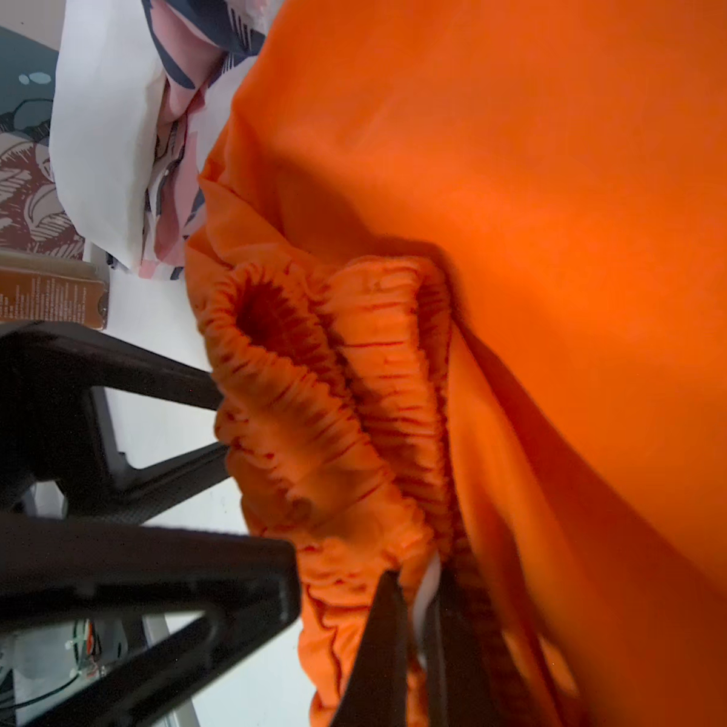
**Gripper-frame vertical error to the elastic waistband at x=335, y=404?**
up: 4.0 cm

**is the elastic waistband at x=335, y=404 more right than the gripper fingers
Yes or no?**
no

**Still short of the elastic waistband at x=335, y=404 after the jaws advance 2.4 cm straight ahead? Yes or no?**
no

